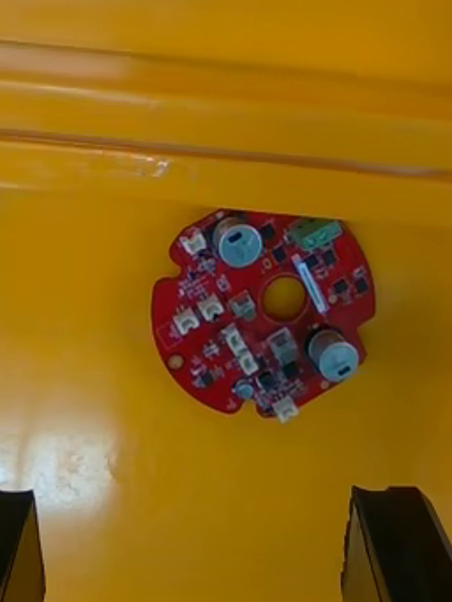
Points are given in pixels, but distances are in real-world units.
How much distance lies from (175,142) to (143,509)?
193 millimetres

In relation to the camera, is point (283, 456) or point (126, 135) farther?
point (283, 456)

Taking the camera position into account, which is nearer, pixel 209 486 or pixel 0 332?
pixel 0 332

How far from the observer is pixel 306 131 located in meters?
0.20

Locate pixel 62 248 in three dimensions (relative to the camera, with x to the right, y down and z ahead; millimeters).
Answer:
(-65, -21, 276)

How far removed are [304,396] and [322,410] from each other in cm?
2.2

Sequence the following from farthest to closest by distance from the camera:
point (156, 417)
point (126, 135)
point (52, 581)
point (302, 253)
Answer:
point (52, 581) > point (156, 417) > point (302, 253) > point (126, 135)

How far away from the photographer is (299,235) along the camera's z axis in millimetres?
272

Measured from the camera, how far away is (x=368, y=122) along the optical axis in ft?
0.65

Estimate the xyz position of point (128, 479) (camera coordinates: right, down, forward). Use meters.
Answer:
(-0.044, 0.078, 0.323)

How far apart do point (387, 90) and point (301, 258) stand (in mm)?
73

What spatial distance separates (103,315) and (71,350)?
0.83 inches

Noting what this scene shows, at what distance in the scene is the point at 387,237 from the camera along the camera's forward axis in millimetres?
284

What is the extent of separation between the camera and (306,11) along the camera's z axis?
0.24 metres

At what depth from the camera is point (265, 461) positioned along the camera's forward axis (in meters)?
0.32

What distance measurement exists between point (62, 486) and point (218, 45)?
0.669 ft

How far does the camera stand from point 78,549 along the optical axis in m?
0.34

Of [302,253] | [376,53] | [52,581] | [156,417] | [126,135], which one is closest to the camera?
[126,135]

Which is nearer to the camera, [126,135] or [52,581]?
[126,135]

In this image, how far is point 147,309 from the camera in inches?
11.38

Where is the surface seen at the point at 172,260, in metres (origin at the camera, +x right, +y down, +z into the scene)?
(-0.022, -0.017, 0.281)

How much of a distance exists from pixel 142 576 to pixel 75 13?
255 millimetres

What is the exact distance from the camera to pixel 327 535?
1.125 ft
